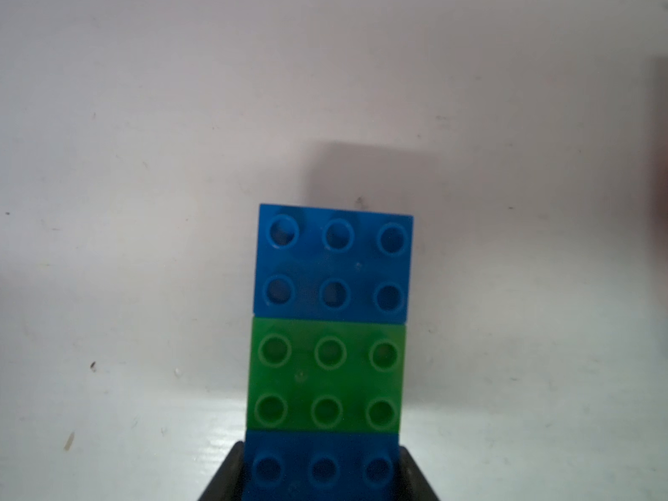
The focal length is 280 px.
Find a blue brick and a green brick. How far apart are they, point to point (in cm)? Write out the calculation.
Blue brick: at (301, 466), depth ≈ 7.7 cm
Green brick: at (327, 369), depth ≈ 7.7 cm
Offset across the image ≈ 2.5 cm
Depth offset = 7.7 − 7.7 = 0.0 cm
Straight-line distance = √(offset across the image² + depth offset²) = √(2.5² + 0.0²) = 2.5 cm
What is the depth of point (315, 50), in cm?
13.2
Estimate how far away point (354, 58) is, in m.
0.132
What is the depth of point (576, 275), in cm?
12.8
